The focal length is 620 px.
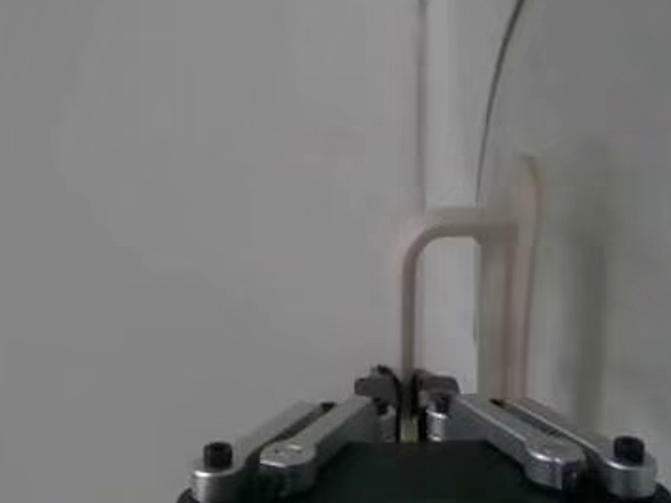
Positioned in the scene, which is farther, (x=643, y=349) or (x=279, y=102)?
(x=279, y=102)

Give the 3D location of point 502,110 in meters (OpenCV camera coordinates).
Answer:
(0.087, -0.074, 0.318)

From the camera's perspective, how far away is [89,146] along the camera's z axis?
52.0 cm

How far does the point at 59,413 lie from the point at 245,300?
0.648 feet

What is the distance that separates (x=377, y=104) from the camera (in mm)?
523

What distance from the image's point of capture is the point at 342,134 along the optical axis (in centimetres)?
52.8

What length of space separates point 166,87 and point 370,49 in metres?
0.170

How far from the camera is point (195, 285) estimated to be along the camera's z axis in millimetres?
551

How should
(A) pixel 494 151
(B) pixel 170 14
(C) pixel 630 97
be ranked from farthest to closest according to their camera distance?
(B) pixel 170 14 → (A) pixel 494 151 → (C) pixel 630 97

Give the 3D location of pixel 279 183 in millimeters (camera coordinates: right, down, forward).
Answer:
(-47, -58, 535)

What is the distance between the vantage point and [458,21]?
0.403m

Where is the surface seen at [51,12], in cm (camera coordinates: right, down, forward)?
(-22.3, -18.9, 49.4)

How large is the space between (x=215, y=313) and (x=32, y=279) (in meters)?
0.156

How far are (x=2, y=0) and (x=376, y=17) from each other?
0.294 metres

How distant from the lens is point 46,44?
50.0 centimetres

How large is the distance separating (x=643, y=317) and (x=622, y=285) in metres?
0.015

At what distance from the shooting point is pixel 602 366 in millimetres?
225

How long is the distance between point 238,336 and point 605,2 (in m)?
0.431

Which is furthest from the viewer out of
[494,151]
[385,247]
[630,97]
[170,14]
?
[385,247]

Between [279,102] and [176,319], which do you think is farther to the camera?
[176,319]

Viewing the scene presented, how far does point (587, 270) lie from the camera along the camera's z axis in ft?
0.765

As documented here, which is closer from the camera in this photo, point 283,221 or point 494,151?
point 494,151

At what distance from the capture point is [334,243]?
0.549 m
